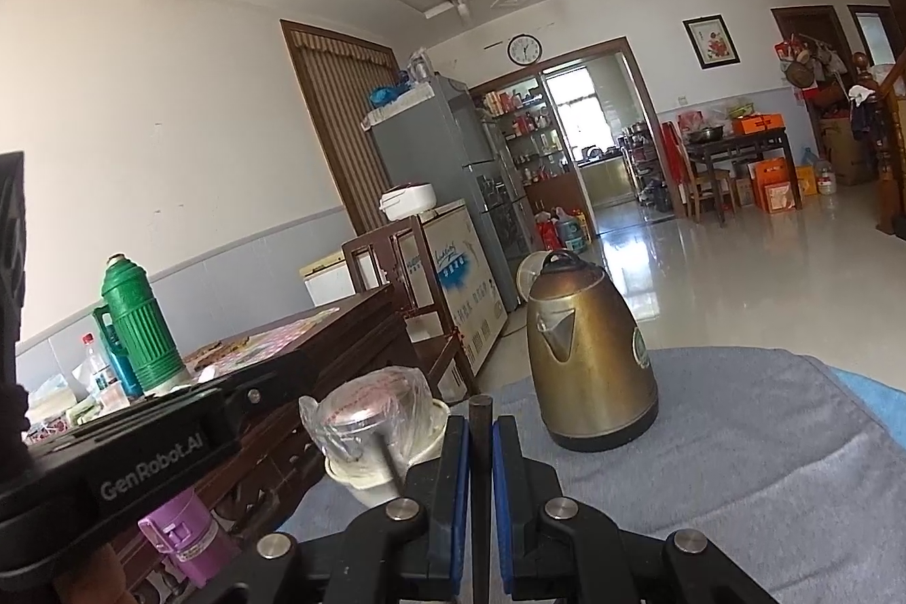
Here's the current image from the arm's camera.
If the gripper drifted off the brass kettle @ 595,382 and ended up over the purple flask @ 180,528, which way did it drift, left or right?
left
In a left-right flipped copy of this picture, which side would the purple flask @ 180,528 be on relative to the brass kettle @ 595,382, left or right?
right
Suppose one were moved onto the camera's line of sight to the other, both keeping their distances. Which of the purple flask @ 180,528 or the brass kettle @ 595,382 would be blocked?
the brass kettle
